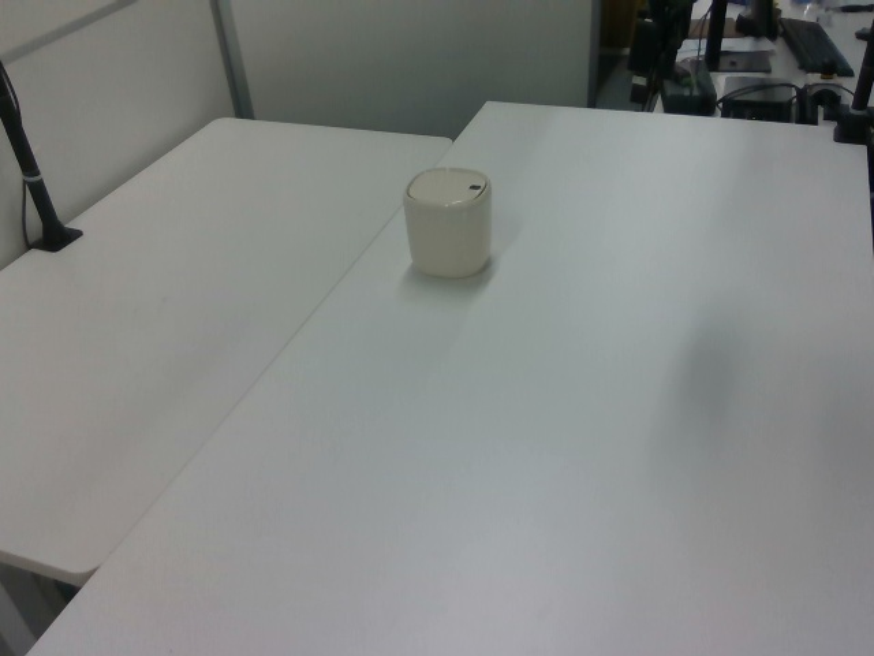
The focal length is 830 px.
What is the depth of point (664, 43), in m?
0.977
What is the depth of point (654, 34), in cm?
94.3
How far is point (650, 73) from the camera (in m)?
0.982
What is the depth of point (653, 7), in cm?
95.8
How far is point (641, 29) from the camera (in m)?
0.948
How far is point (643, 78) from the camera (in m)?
0.990
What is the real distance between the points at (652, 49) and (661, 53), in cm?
3.2
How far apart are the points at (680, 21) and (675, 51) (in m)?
0.063
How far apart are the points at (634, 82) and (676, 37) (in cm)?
9.3
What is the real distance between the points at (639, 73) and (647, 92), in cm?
3.7
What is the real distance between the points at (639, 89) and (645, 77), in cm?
1.7
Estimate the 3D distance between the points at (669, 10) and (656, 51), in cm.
4.6
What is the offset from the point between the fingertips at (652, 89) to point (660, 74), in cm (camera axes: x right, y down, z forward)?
1.8, -2.8, 2.9
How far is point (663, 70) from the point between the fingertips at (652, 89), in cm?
4.5
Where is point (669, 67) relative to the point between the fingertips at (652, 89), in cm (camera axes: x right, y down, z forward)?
2.7, -3.3, 1.8
